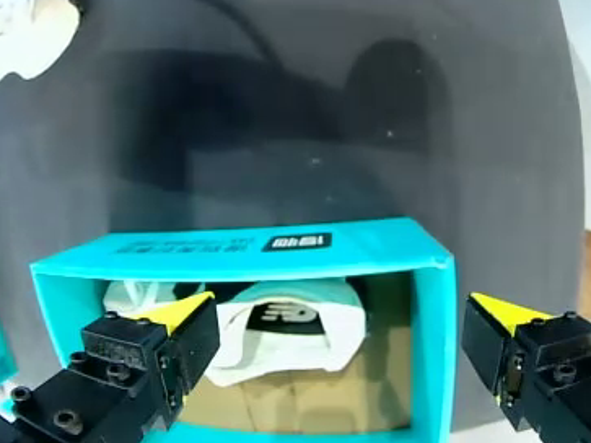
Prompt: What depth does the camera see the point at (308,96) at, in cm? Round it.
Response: It's roughly 34cm from the lens.

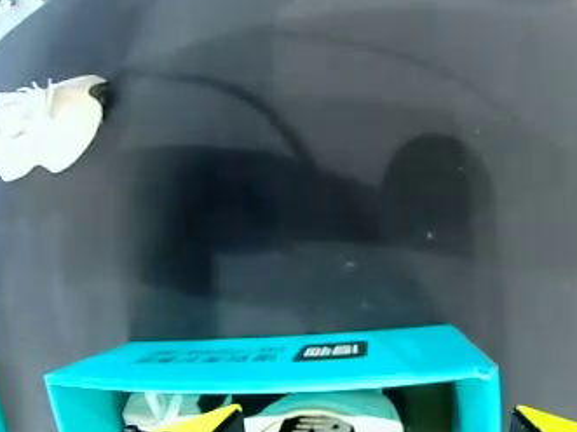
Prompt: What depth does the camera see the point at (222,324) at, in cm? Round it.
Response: It's roughly 37cm from the lens.

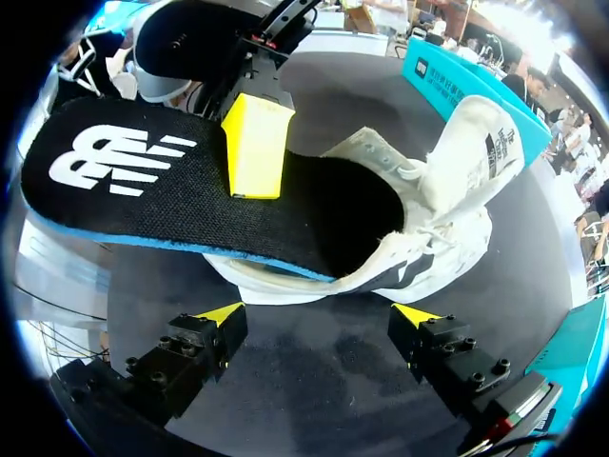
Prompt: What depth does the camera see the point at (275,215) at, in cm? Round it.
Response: It's roughly 8cm from the lens.

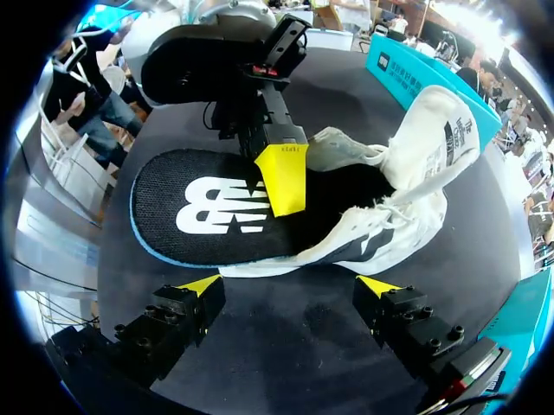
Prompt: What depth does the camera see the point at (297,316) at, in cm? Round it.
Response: It's roughly 17cm from the lens.

